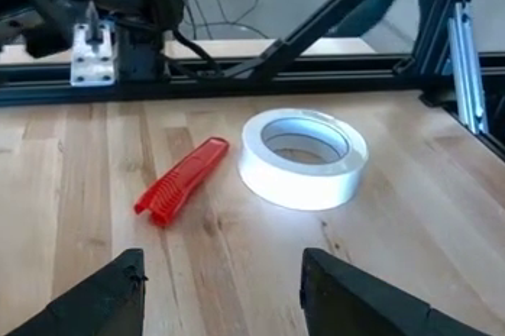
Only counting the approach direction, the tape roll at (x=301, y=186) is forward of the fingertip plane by 28.0 cm.
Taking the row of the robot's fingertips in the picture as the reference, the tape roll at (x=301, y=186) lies above it.
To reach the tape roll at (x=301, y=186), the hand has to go right.
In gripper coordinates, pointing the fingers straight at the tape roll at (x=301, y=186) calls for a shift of 8.6 cm to the right and 7.8 cm down.
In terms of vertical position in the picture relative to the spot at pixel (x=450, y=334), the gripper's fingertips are further up.
